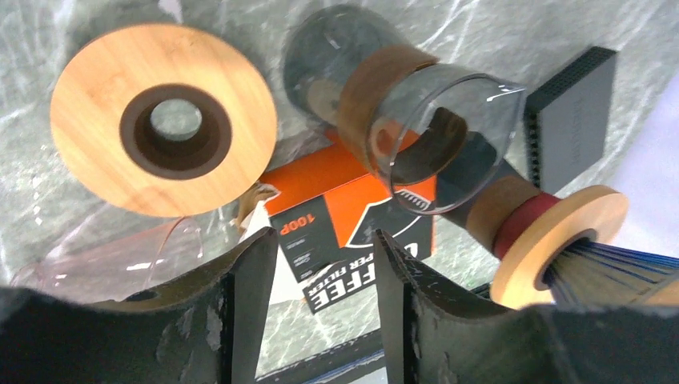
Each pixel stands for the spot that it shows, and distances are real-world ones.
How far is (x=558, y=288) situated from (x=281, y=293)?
0.684 feet

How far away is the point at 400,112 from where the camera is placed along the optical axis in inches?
5.55

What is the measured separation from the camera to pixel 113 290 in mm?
273

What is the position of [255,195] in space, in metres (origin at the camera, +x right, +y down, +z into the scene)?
(-0.059, 0.001, 0.248)

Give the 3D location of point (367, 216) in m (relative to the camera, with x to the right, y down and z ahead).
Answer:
(0.022, 0.017, 0.265)

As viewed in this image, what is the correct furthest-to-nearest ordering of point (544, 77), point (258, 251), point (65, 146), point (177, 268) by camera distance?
point (544, 77), point (177, 268), point (65, 146), point (258, 251)

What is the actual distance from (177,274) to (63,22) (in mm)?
194

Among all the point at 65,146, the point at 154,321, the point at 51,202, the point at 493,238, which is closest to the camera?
the point at 154,321

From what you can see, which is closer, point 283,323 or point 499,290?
point 499,290

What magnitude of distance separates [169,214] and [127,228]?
0.154 feet

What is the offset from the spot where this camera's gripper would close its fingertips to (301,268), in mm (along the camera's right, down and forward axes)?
(-22, 39, 115)

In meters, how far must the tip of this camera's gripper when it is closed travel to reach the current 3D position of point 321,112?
0.087

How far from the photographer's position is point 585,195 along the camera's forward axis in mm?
223

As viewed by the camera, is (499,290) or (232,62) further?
(499,290)

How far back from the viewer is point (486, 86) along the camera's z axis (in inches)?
5.86

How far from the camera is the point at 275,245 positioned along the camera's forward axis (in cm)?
14.4

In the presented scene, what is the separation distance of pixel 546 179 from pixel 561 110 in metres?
0.097

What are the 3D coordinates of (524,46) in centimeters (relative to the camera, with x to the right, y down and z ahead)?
(17.1, -13.6, 31.7)

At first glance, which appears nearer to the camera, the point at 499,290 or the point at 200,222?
the point at 499,290

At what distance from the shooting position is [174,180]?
0.217 meters

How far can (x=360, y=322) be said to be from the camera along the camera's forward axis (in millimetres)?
466

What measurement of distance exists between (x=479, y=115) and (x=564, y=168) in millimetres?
331

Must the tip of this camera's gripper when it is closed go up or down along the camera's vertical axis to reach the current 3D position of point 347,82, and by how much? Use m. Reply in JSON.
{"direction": "up", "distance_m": 0.074}

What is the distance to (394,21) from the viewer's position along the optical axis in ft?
0.818

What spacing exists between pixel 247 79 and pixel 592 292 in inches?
9.88

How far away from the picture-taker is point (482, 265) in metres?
0.527

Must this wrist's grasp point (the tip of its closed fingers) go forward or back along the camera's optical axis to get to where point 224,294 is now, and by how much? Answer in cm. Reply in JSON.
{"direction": "back", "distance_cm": 6.8}
